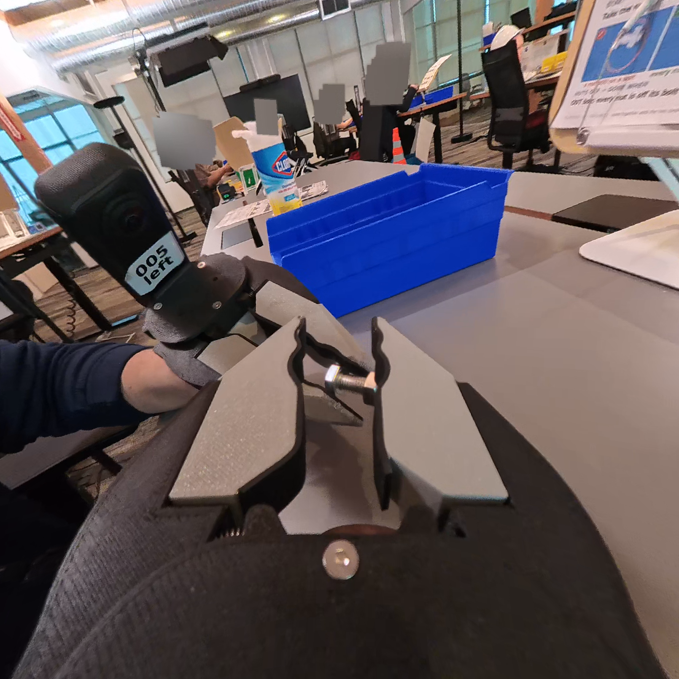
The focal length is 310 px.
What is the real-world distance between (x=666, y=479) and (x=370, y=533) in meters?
0.168

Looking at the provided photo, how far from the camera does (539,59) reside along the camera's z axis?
100.30 inches

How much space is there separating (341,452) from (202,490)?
18.4cm

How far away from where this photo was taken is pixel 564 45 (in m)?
2.502

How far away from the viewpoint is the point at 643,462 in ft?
0.580

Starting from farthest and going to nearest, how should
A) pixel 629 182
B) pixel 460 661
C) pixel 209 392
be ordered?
pixel 629 182, pixel 209 392, pixel 460 661

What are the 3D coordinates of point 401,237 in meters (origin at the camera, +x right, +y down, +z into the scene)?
(0.069, -0.115, 0.354)

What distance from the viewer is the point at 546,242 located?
0.414 meters

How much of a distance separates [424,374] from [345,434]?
0.549ft

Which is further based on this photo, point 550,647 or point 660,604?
point 660,604

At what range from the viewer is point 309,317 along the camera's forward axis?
0.603ft

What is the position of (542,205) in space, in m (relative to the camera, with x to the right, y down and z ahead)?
(0.333, -0.219, 0.513)

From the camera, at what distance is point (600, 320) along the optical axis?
0.277 meters

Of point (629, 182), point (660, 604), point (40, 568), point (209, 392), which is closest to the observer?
point (209, 392)

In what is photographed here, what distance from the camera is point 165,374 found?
297mm

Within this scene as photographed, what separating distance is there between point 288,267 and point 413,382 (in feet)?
0.885

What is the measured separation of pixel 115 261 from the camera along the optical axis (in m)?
0.166

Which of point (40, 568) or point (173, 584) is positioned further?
point (40, 568)

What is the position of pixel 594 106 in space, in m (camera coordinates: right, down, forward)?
(0.236, -0.216, 0.293)

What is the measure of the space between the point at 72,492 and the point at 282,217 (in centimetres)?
54.2

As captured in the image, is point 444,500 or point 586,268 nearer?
point 444,500

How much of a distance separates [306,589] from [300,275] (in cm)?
32.1

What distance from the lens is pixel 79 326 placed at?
300.7 centimetres
